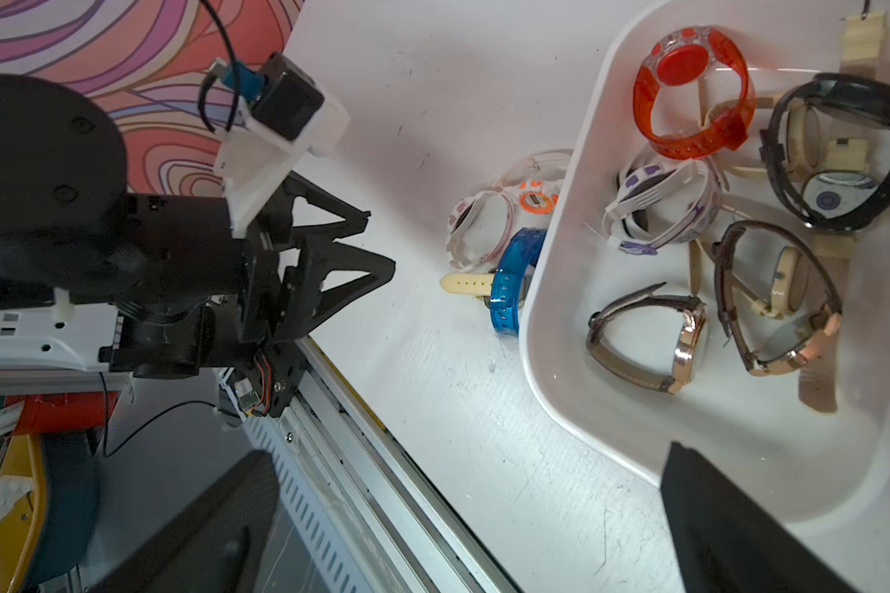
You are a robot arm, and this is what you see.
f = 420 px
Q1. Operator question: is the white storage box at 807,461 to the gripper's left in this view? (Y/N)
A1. N

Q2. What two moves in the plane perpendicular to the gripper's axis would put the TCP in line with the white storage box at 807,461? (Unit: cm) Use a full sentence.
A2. In the end effector's frame, pointing the fingers straight at the white storage box at 807,461 calls for a shift of 16.3 cm right and 9.9 cm down.

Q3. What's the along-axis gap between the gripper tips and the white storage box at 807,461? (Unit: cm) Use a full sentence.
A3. Depth-wise, along the approach, the white storage box at 807,461 lies in front of the fingers by 7.7 cm.

